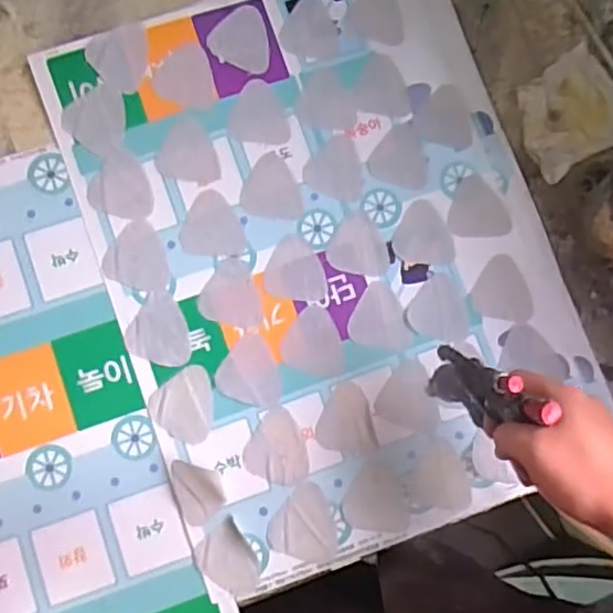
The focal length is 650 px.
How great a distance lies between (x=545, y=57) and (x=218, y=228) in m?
0.362

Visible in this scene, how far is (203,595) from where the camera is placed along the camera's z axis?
0.567 metres

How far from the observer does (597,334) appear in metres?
0.604

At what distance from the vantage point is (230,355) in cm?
59.1

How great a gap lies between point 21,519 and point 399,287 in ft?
1.310

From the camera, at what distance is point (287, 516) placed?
22.52 inches

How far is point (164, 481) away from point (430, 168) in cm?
38.1

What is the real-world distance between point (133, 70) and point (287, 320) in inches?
10.84

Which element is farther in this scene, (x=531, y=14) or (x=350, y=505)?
(x=531, y=14)

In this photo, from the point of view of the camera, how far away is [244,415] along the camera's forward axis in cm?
58.4

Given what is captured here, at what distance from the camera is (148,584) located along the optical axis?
567 mm

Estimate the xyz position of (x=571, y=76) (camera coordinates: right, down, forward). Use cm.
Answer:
(26.0, -22.5, 63.3)

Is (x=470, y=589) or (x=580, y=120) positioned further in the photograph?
(x=580, y=120)

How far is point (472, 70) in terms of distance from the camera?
0.632 meters

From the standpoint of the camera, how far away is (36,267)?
1.950 ft

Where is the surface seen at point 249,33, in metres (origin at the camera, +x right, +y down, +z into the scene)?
(-0.054, -0.260, 0.615)

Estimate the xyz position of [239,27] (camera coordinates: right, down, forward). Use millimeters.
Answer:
(-63, -266, 615)

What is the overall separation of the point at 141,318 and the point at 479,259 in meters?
0.317

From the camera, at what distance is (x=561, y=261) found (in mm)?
608

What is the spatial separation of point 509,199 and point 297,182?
0.202 m

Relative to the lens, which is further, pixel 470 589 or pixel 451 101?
pixel 451 101
